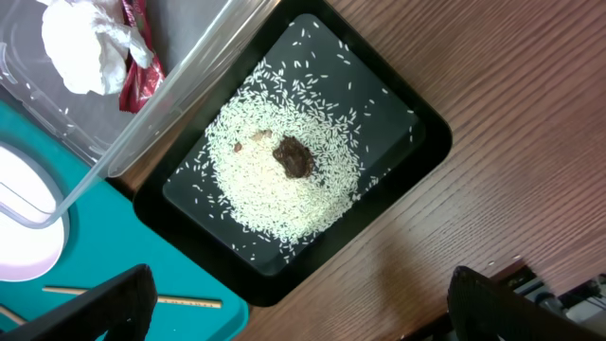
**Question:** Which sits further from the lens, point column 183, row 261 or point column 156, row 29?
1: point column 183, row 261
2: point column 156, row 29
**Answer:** 1

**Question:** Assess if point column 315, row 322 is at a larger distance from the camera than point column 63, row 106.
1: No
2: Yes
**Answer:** 2

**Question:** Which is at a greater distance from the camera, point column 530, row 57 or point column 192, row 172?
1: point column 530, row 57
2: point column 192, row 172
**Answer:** 2

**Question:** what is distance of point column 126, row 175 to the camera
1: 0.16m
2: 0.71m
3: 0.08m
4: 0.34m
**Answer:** 4

